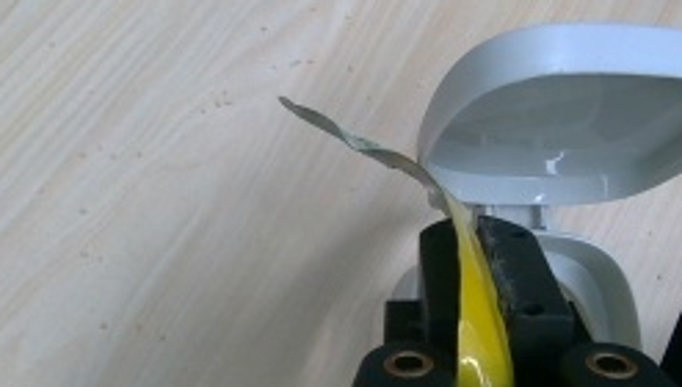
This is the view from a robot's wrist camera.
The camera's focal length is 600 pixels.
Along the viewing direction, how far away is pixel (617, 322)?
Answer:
18.2 centimeters.
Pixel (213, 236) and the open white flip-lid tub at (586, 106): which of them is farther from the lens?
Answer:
Pixel (213, 236).
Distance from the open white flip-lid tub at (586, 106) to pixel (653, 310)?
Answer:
18.7 centimeters.
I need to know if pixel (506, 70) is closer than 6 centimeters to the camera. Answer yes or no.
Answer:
No.
